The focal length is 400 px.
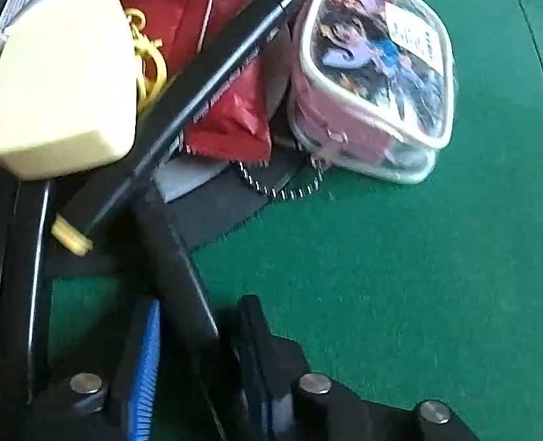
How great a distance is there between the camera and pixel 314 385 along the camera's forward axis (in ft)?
0.268

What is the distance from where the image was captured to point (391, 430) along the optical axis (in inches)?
2.95

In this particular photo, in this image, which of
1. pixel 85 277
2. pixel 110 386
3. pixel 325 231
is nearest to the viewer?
pixel 110 386

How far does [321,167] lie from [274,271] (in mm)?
45

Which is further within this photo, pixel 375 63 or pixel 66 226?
pixel 375 63

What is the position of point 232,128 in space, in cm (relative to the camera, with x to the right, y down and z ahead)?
(-1.3, -3.1, 13.4)

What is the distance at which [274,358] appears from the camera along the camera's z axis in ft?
0.301

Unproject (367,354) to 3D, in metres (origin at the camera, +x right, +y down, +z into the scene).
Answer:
(0.036, 0.047, 0.134)

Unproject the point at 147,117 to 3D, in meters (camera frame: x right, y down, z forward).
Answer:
(-0.039, -0.033, 0.120)

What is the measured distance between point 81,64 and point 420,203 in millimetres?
138

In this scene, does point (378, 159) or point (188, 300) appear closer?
point (188, 300)

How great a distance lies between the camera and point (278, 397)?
0.256ft

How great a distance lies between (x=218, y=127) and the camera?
5.26 inches

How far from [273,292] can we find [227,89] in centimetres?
7.2

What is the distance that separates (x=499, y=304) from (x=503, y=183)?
0.059m

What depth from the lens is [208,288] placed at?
134 millimetres

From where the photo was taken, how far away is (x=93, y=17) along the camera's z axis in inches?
4.33

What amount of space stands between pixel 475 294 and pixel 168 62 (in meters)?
0.153

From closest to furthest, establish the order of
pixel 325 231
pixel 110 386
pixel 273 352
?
pixel 110 386, pixel 273 352, pixel 325 231

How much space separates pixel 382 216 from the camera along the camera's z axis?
0.154 meters

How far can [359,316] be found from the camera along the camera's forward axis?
13.9 centimetres

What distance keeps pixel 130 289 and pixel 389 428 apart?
9.4 cm

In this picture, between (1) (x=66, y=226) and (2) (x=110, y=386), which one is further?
(1) (x=66, y=226)
